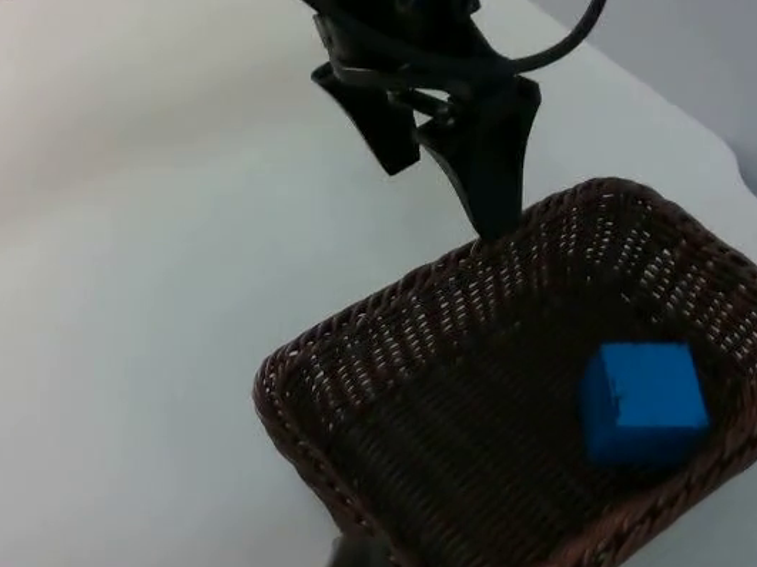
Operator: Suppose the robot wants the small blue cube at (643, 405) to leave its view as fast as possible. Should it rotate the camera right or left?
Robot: left
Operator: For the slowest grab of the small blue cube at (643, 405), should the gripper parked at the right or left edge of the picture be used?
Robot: left
